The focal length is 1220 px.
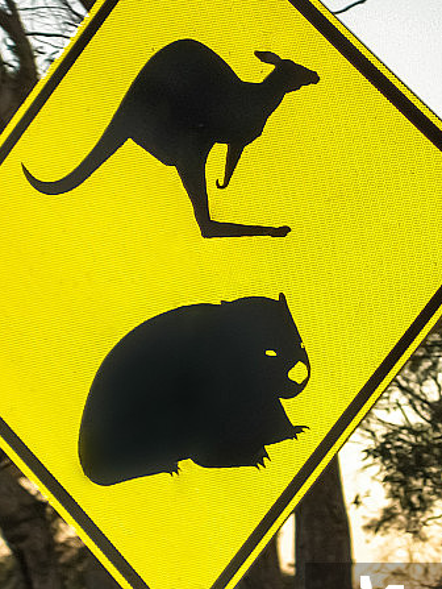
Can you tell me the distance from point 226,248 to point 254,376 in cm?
19

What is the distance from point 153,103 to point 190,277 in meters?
0.26

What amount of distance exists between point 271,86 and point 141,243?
0.28 metres

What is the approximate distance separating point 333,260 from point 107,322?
321 mm

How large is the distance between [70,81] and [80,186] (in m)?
0.16

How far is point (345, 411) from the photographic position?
163 cm

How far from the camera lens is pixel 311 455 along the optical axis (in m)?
1.62

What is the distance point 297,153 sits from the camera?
1720mm

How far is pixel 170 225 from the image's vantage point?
66.9 inches

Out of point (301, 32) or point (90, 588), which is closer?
point (301, 32)

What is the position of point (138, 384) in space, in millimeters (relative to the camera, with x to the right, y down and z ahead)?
(-110, 120, 1634)

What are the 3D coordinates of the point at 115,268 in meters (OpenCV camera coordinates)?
(-0.15, -0.04, 1.68)

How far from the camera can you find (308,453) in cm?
162

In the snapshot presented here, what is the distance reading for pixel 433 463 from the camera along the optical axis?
38.4 ft

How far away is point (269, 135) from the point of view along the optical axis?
5.62 ft

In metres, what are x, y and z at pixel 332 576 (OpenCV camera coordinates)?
(1.15, 2.92, 12.55)

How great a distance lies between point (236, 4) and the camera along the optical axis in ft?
5.80

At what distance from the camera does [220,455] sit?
161 centimetres

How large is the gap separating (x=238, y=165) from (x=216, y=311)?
0.21 meters

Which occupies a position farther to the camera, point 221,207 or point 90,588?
point 90,588
